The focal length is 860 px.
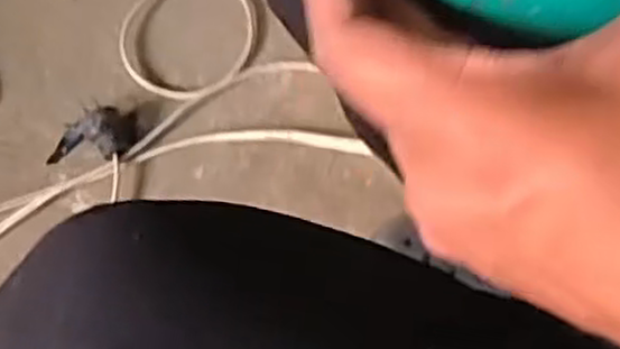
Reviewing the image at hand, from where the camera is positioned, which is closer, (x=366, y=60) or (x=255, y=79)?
(x=366, y=60)

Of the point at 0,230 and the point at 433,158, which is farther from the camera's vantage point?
the point at 0,230

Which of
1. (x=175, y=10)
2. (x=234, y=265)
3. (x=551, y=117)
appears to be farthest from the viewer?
(x=175, y=10)

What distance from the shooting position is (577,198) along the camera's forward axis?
0.183m

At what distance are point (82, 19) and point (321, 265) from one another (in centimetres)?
58.6

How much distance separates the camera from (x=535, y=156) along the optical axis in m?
0.184

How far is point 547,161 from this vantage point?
0.602 ft

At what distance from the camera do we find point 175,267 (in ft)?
0.891

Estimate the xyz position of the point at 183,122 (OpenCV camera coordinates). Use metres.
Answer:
(-0.113, -0.046, 0.758)

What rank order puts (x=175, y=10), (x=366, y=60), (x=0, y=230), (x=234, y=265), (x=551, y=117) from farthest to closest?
(x=175, y=10), (x=0, y=230), (x=234, y=265), (x=366, y=60), (x=551, y=117)

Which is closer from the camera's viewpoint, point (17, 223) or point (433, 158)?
point (433, 158)

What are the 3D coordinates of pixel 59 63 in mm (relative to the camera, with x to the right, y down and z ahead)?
(-233, -103, 787)

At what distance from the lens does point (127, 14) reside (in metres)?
0.804

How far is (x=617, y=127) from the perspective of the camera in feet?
0.596

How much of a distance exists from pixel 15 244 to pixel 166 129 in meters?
0.161

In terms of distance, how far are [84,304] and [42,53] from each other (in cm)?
58.6

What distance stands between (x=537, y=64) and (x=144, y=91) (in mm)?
618

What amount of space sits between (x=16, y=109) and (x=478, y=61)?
657 millimetres

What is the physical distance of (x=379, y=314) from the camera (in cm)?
27.3

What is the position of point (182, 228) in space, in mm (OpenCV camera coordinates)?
(-43, 18, 289)

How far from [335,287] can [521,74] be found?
0.379 feet

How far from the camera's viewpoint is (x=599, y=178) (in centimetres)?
18.1

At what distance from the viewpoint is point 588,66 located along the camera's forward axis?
0.613 feet
